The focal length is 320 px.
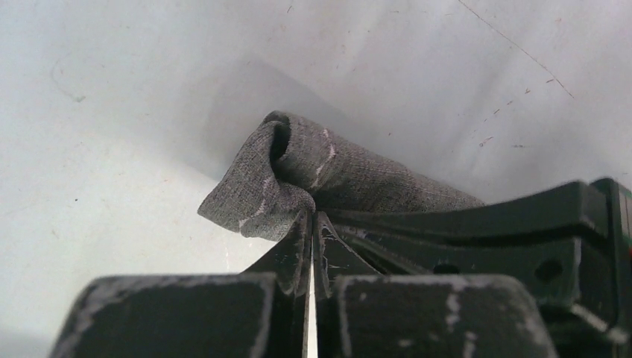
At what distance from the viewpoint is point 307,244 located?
104 mm

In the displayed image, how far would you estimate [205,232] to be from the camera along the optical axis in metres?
0.179

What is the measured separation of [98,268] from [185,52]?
12.0 cm

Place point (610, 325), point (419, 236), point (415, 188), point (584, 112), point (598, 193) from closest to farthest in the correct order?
point (610, 325)
point (598, 193)
point (419, 236)
point (415, 188)
point (584, 112)

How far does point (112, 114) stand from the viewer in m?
0.150

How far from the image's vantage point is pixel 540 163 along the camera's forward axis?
0.778 feet

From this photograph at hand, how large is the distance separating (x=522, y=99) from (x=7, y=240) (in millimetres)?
306

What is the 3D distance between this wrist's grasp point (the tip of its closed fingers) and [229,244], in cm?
6.3

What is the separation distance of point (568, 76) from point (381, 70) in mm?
144

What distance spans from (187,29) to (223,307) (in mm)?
153

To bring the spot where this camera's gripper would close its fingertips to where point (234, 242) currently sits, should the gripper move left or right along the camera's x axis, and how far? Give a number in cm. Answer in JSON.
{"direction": "left", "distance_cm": 4.7}

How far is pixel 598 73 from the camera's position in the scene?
0.749 feet

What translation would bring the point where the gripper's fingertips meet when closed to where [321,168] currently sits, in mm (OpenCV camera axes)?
(4, -23, 6)

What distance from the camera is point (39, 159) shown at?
14.7 centimetres

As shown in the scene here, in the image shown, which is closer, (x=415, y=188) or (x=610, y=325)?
(x=610, y=325)

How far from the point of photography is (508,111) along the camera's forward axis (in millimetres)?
215

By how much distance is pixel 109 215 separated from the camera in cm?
16.2

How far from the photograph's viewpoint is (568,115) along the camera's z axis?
23.1cm

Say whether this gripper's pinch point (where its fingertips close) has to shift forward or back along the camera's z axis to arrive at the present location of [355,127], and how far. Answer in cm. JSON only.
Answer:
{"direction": "forward", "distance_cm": 3.7}

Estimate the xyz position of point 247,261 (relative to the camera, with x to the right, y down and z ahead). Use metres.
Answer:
(-0.042, 0.048, 0.191)

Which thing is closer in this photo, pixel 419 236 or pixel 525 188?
pixel 419 236

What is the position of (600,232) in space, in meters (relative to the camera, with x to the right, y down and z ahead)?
(0.087, 0.016, 0.098)

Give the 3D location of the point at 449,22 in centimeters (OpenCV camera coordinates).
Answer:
(7.7, -9.2, 18.5)

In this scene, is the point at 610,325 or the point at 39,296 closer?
the point at 610,325

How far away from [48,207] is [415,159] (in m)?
0.201

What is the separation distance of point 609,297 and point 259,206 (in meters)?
0.122

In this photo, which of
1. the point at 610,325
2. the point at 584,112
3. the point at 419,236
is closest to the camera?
the point at 610,325
